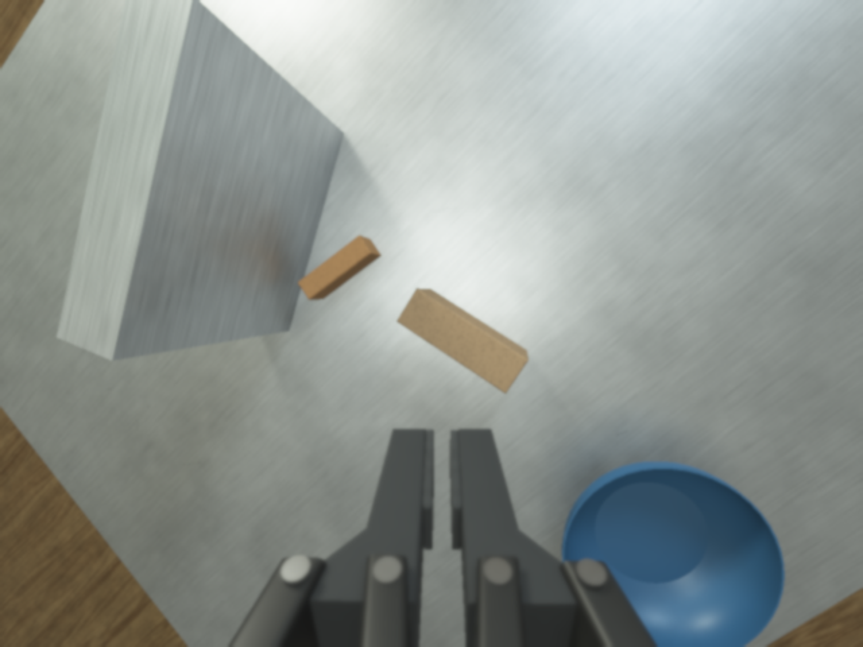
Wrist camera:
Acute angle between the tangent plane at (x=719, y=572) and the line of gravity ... 53°
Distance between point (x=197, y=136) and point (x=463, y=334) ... 0.17m
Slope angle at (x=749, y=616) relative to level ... 78°
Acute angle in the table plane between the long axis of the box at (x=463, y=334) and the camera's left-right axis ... 32°
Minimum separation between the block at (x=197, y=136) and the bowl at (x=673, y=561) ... 0.24m
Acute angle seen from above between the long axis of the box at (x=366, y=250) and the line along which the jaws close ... 34°
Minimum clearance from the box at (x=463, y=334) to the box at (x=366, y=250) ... 0.05m
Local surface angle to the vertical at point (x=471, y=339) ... 90°
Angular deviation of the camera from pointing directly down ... 12°
